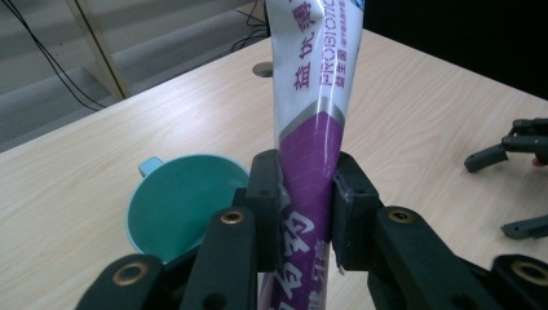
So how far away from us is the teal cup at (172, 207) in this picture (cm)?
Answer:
21.5 centimetres
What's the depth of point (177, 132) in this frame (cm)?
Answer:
37.5 centimetres
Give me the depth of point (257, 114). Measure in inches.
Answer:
15.7 inches
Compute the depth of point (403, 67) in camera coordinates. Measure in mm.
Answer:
477 millimetres
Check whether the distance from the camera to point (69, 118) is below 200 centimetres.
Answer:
yes
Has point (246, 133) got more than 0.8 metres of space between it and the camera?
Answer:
no
